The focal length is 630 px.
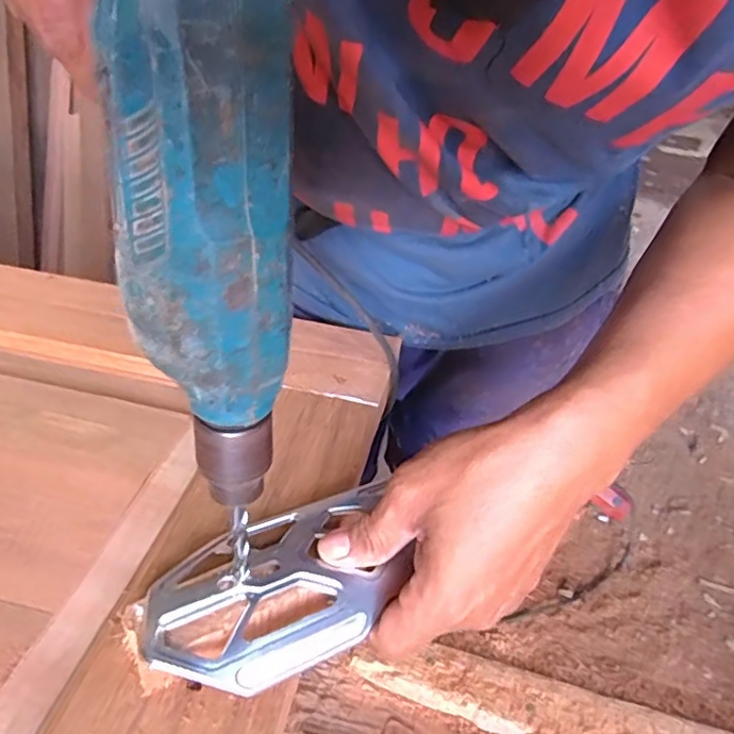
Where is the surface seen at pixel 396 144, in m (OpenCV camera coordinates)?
(0.016, -0.122, 0.344)

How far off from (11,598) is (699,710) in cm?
40.5

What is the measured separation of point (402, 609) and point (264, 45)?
24.1 cm

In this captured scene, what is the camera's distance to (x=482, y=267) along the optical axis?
501 millimetres

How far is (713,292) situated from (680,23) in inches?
5.85

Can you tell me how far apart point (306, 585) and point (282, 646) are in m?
0.030

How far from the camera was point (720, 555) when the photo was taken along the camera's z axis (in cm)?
139.7

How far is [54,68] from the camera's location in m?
1.599

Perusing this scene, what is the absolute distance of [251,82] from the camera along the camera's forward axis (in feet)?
0.620

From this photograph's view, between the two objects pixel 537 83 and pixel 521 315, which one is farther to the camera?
pixel 521 315

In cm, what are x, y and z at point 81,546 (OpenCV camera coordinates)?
(-16.7, 10.5, 37.0)

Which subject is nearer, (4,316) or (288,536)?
(288,536)

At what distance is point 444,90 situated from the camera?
0.313 meters

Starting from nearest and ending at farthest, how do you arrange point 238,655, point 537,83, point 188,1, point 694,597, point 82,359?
point 188,1 → point 537,83 → point 238,655 → point 82,359 → point 694,597

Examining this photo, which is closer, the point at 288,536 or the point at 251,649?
the point at 251,649

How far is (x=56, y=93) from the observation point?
5.216 ft

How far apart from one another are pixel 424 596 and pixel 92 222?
59.57 inches

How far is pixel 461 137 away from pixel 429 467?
0.188 metres

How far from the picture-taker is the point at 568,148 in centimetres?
31.3

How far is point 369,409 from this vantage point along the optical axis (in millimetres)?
475

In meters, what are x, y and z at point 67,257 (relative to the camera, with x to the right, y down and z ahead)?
(-0.747, -0.272, 1.572)

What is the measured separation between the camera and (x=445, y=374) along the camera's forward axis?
0.605 m

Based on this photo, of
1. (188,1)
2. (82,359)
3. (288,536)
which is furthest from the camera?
(82,359)
